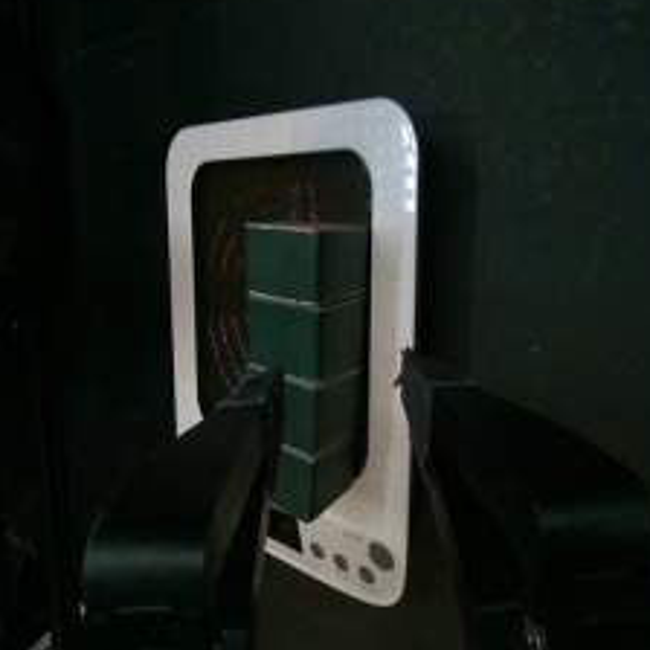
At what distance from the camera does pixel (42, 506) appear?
I'd say 46.1cm.
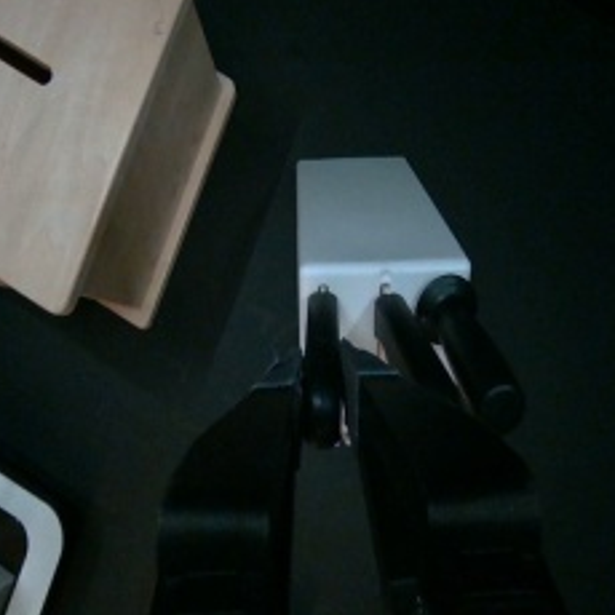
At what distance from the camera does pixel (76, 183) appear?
I'd say 19.9cm.
